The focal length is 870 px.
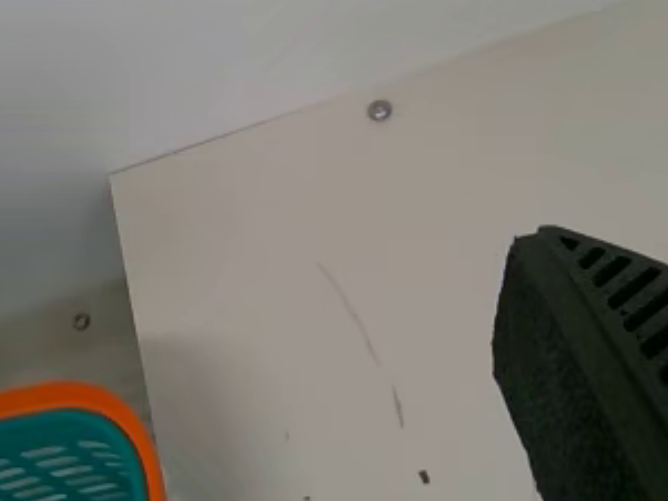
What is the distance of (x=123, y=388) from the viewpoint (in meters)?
0.579

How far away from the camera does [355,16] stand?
18.18 inches

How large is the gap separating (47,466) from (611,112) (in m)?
0.372

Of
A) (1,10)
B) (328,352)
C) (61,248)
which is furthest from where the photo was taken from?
(61,248)

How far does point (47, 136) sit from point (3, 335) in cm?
21.2

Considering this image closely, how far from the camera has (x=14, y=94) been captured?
1.443 feet

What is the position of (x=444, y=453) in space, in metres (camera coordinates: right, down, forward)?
(0.052, 0.097, 0.437)

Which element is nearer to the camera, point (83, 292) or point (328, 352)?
point (328, 352)

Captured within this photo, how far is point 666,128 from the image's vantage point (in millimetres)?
484

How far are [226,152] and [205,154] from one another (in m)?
0.013

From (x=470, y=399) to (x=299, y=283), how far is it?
108 millimetres

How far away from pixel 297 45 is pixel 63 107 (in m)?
0.133

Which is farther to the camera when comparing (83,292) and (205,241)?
(83,292)

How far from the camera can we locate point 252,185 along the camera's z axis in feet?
1.666

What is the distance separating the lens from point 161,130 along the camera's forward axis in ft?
1.646

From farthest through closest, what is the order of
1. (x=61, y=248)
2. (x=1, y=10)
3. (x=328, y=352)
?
(x=61, y=248), (x=328, y=352), (x=1, y=10)

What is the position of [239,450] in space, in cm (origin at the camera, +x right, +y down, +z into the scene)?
(-5.0, 10.2, 45.2)

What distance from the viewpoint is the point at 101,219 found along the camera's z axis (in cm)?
57.0

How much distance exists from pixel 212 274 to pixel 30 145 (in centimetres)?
12.8

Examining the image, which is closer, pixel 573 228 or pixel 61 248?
pixel 573 228

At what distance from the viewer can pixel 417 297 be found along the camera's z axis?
46.8 cm

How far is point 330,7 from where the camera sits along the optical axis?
45.0 cm

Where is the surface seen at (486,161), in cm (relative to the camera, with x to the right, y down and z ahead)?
(8.4, -5.0, 49.2)
